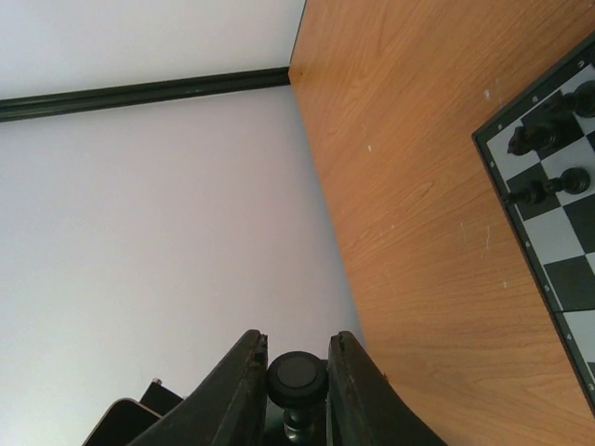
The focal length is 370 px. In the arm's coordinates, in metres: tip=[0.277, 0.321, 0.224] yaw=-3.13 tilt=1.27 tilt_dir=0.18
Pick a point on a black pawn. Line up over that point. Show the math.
Black pawn: at (573, 181)
Where the gripper would land: (302, 345)
Error right in the image: about -0.072 m, after correcting for the viewing angle (in raw pixels, the point is right of the landing spot)
Error up in the image: about -0.026 m, after correcting for the viewing angle (in raw pixels, the point is above the landing spot)
Image right, in the arm's axes = (cos(yaw), sin(yaw)) = (cos(-3.13), sin(-3.13)) = (-1.000, -0.012)
Image up, in the arm's axes = (-sin(yaw), cos(yaw)) = (0.012, -1.000)
Move = error right * image right + error up * image up = -0.072 * (-1.000, -0.012) + (-0.026) * (0.012, -1.000) = (0.072, 0.027) m
Goal = tip + move = (0.277, 0.321) + (0.072, 0.027) = (0.349, 0.348) m
Distance to move = sqrt(0.072^2 + 0.027^2) = 0.077 m
Already lined up (within 0.02 m)? 0.077 >= 0.02, so no
